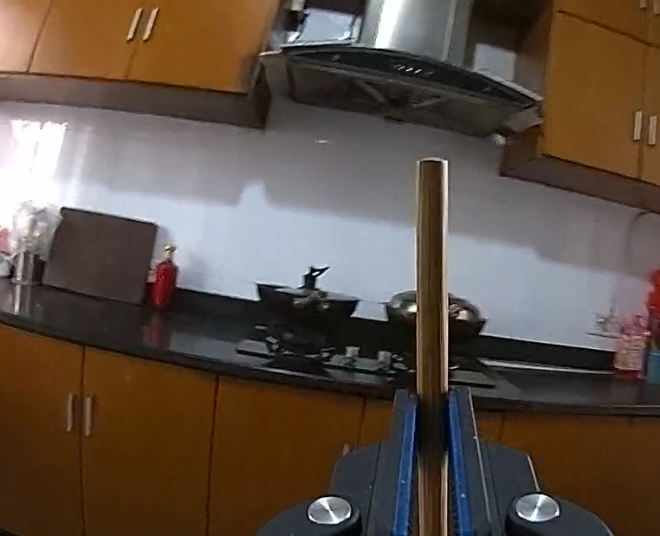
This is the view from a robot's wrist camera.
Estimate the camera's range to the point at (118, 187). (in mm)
1903 mm

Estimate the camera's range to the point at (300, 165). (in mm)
1917 mm

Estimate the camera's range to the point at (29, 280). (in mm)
1791 mm

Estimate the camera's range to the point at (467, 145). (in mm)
1932 mm

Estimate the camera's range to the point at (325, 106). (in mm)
1920 mm

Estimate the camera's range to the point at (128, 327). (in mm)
1485 mm

